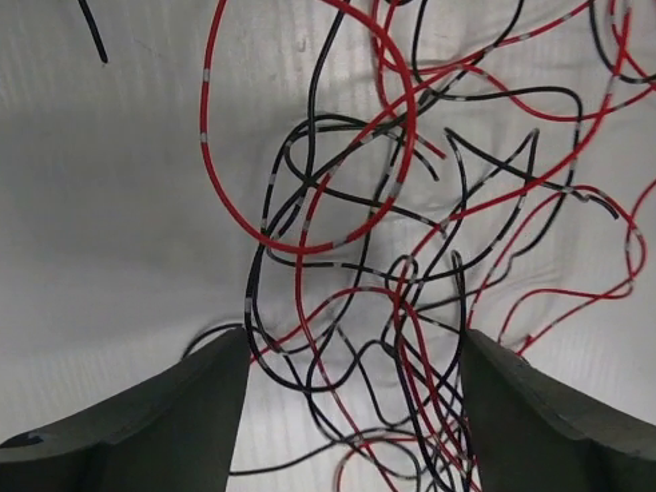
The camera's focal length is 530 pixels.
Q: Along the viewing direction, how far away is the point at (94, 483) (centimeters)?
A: Roughly 6.5 cm
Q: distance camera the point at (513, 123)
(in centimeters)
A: Roughly 16.6 cm
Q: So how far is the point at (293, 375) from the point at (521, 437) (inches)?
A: Roughly 4.1 in
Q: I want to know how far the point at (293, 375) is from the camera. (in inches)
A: Roughly 7.2 in
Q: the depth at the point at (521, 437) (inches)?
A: Roughly 3.6 in
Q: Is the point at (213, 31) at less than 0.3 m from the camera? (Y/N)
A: Y
